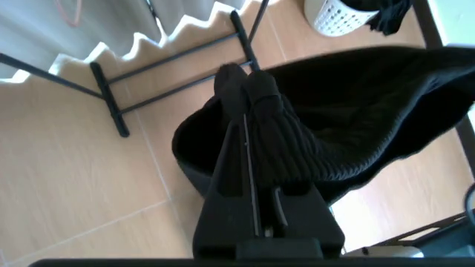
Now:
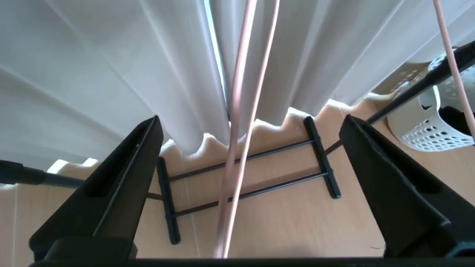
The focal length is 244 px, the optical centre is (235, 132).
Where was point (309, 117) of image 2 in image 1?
[234, 11]
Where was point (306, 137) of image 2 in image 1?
[233, 30]
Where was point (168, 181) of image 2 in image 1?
[108, 83]
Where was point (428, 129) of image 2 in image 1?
[329, 9]
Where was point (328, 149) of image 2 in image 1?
[249, 37]
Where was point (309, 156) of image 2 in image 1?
[236, 48]
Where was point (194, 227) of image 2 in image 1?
[140, 122]
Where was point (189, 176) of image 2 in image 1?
[127, 77]
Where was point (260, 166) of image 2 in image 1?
[193, 61]
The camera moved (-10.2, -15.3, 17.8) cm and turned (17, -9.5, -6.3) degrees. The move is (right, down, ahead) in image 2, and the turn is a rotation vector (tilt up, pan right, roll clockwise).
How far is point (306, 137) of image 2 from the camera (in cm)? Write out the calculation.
Same point in image 1: (233, 30)
Lens distortion: small
Corrected for the turn = (233, 30) rotated by (-17, 9.5, 6.3) degrees = (279, 109)
Shift in y = 109 - 137 = -28 px
Pixels from centre = 109 - 132 = -23 px
Depth = (focal length * move down - pixels from centre * move ahead) / shift = (244 * (-15.3) - (-23) * 17.8) / (-28) = (-3733.2 - (-409.4)) / (-28) = -3323.8 / (-28) = 118.7 cm
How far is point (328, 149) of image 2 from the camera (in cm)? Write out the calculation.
Same point in image 1: (249, 37)
Lens distortion: small
Corrected for the turn = (249, 37) rotated by (-17, 9.5, 6.3) degrees = (294, 117)
Shift in x = 294 - 328 = -34 px
Pixels from centre = 294 - 235 = 59 px
Depth = (focal length * move right - pixels from centre * move ahead) / shift = (244 * (-10.2) - 59 * 17.8) / (-34) = (-2488.8 - 1050.2) / (-34) = -3539 / (-34) = 104.1 cm
